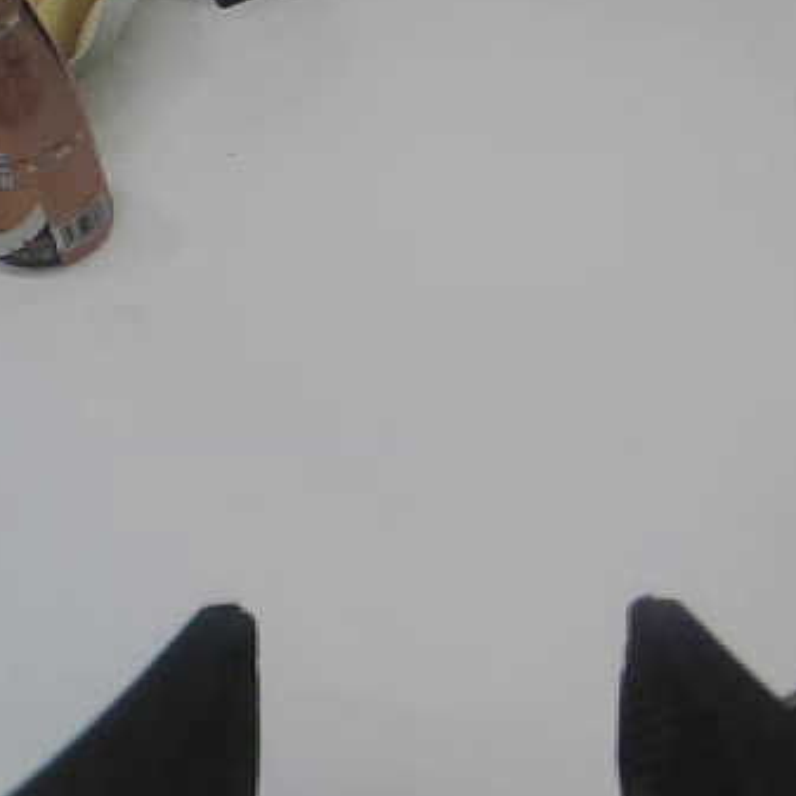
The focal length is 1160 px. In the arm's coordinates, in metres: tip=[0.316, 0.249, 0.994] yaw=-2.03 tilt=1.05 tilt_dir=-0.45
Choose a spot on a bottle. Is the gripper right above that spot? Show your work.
Bottle: at (3, 90)
Where the gripper would land: below the image
Gap right in the image ~ -0.158 m
Gap up in the image ~ 0.299 m
Image right, in the arm's axes = (cos(yaw), sin(yaw)) = (cos(-2.03), sin(-2.03)) = (-0.443, -0.896)
Image up, in the arm's axes = (-sin(yaw), cos(yaw)) = (0.896, -0.443)
Move = gap right * image right + gap up * image up = -0.158 * (-0.443, -0.896) + 0.299 * (0.896, -0.443) = (0.338, 0.009) m
Target = tip + move = (0.316, 0.249) + (0.338, 0.009) = (0.654, 0.258) m
Distance to move = sqrt(0.338**2 + 0.009**2) = 0.338 m
Lined up (within 0.02 m)? 0.338 >= 0.02, so no
